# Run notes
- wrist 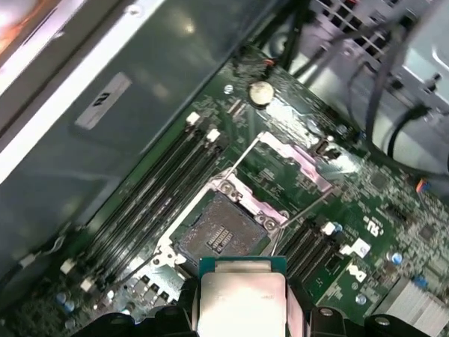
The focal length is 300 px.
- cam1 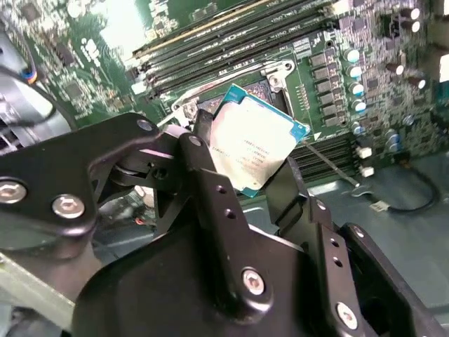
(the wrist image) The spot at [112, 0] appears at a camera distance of 9.6 cm.
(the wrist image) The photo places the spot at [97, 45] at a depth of 9.6 cm.
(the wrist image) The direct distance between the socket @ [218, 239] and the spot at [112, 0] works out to 18.5 cm.
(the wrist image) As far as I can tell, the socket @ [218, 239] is 24.0 cm from the camera.
